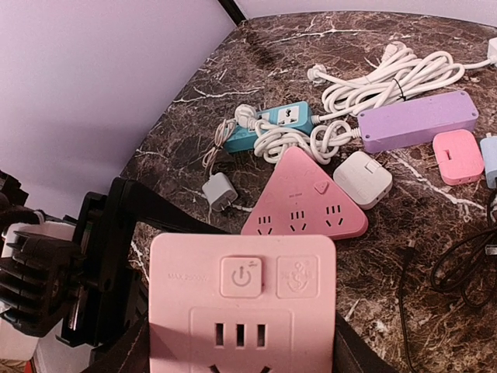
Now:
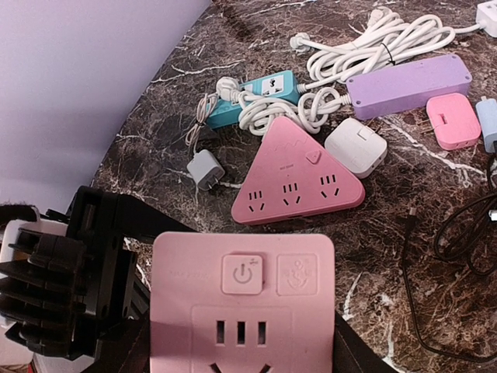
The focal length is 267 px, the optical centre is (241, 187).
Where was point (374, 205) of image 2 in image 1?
[376, 236]
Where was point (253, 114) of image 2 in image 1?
[268, 142]
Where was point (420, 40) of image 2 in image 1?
[431, 76]
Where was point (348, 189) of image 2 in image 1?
[351, 219]
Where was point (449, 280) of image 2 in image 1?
[443, 311]
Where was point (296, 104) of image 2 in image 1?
[309, 135]
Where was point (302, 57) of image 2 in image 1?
[318, 89]
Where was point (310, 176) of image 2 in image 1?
[316, 205]
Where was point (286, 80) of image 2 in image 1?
[302, 111]
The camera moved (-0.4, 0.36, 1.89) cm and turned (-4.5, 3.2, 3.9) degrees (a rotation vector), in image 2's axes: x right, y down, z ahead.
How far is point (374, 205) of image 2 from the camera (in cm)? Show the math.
Same point in image 1: (376, 236)
Lens distortion: too large to triangulate
Estimated depth ~ 25.9 cm
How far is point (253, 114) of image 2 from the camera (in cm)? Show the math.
Same point in image 1: (268, 142)
Lens distortion: small
With the camera's turn undone = (268, 142) rotated by (4.5, -3.2, -3.9) degrees = (249, 119)
Shift in y = 119 - 114 = 5 px, too small to triangulate
Estimated depth ~ 32.9 cm
